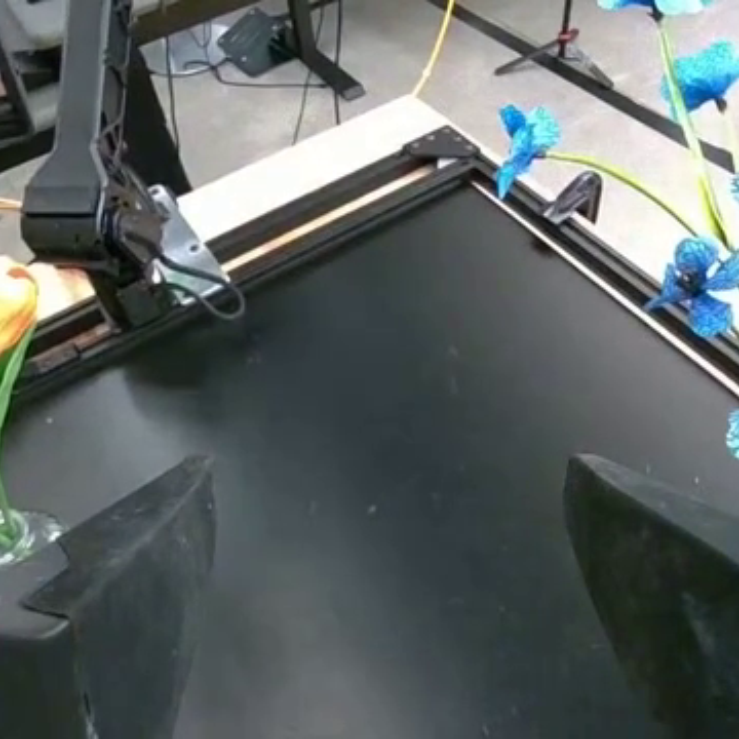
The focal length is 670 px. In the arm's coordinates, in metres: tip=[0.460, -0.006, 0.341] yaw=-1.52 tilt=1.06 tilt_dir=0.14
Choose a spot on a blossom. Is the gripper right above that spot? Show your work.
Blossom: at (698, 276)
Where the gripper would land: below the image
Gap right in the image ≈ 0.100 m
Gap up in the image ≈ 0.116 m
Image right, in the arm's axes = (cos(yaw), sin(yaw)) = (cos(-1.52), sin(-1.52)) = (0.051, -0.999)
Image up, in the arm's axes = (-sin(yaw), cos(yaw)) = (0.999, 0.051)
Move = gap right * image right + gap up * image up = 0.100 * (0.051, -0.999) + 0.116 * (0.999, 0.051) = (0.121, -0.094) m
Target = tip + move = (0.460, -0.006) + (0.121, -0.094) = (0.581, -0.100) m
Distance to move = sqrt(0.121^2 + (-0.094)^2) = 0.153 m
Lined up (within 0.02 m)? 0.153 >= 0.02, so no
